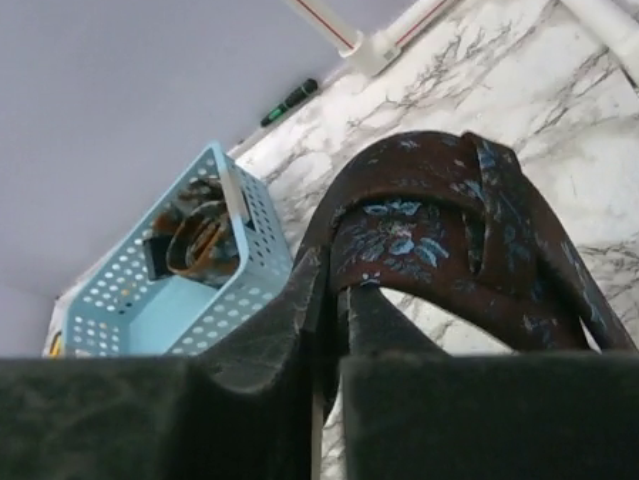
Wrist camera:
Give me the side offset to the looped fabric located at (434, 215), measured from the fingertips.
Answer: Around 2.3 cm to the right.
